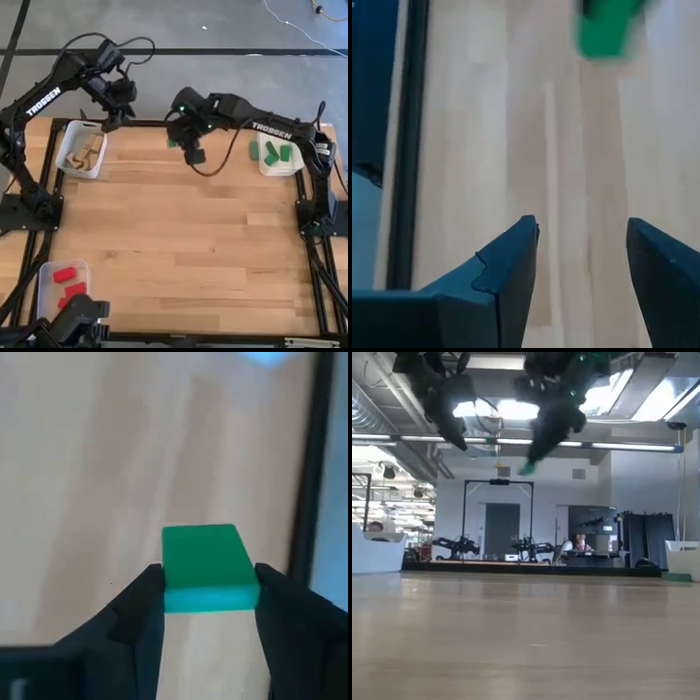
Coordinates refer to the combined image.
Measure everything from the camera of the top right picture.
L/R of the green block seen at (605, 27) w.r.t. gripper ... right
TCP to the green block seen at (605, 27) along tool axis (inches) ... 4.1
